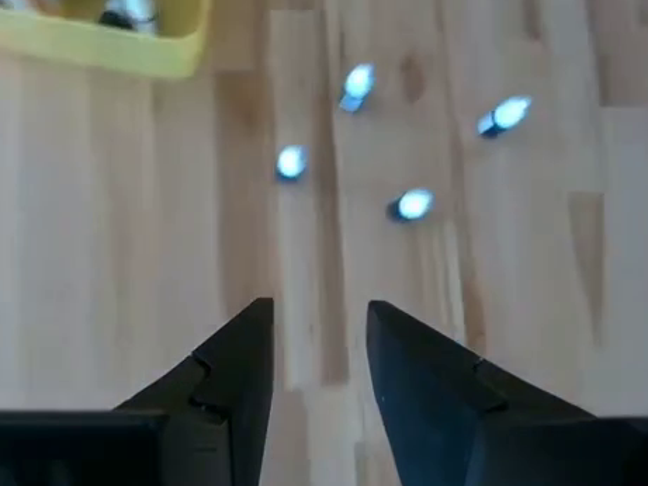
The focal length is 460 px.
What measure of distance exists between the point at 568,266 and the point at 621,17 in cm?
22.3

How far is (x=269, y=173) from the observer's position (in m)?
0.332

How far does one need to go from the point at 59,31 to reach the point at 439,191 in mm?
287

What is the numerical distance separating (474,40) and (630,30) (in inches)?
5.60

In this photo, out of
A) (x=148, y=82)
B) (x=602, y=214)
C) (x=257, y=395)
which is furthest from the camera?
(x=602, y=214)

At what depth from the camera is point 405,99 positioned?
1.180ft

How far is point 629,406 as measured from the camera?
0.362m

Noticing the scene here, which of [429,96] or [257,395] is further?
[429,96]

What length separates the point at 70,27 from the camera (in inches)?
10.87

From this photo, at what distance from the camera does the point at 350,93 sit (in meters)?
0.326

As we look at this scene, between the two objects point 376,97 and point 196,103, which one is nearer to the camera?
point 196,103

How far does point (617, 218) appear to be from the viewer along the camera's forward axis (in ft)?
1.249

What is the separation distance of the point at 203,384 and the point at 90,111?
1.026 feet

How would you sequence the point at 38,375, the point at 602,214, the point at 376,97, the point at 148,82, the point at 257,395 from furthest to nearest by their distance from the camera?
the point at 602,214 > the point at 376,97 > the point at 148,82 > the point at 38,375 > the point at 257,395

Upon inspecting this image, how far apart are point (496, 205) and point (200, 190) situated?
0.741ft

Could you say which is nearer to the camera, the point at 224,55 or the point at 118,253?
the point at 118,253

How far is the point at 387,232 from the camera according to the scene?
0.344 metres

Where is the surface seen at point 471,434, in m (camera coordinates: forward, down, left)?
(0.063, 0.026, -0.020)

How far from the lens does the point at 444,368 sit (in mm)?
73

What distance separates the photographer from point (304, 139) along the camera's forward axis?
1.116 ft

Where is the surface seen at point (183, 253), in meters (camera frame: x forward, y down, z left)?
(0.313, 0.007, 0.099)

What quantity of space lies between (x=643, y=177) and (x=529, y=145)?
0.331ft

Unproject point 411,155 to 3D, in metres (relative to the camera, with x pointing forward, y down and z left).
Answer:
(0.355, -0.067, -0.066)
